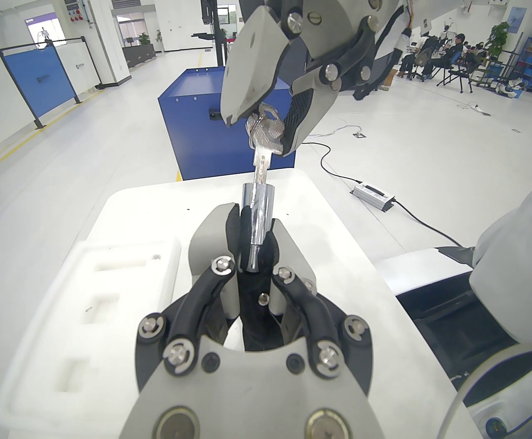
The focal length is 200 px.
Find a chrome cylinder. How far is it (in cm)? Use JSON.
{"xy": [257, 196], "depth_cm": 11.2}
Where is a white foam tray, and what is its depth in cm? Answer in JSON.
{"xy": [71, 381], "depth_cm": 22.8}
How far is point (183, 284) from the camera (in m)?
0.36
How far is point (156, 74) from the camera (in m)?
5.18
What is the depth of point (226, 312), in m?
0.09
